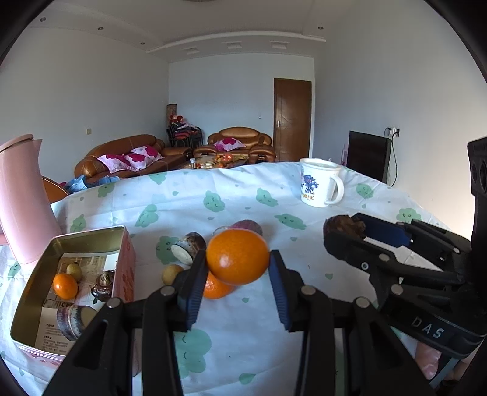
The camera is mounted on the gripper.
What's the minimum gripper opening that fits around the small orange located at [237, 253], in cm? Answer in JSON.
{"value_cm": 3.8}
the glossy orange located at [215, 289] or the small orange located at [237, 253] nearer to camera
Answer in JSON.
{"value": "small orange"}
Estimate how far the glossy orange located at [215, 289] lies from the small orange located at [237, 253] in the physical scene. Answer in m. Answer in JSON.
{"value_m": 0.093}
